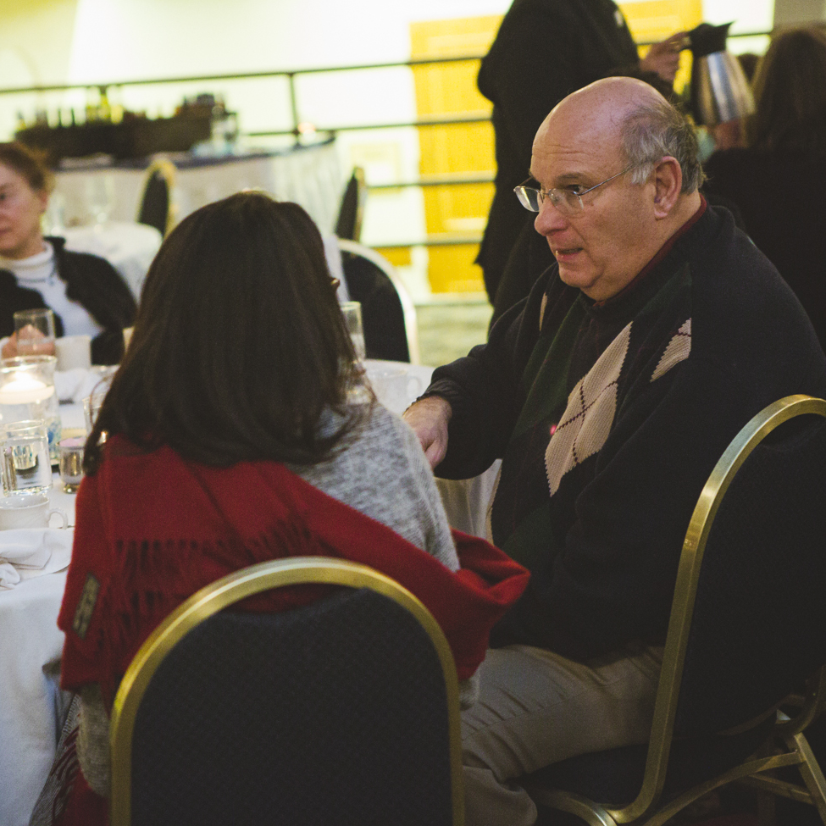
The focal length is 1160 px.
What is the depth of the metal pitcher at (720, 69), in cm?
348.0
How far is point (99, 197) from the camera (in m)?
5.992
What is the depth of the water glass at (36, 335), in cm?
253.5
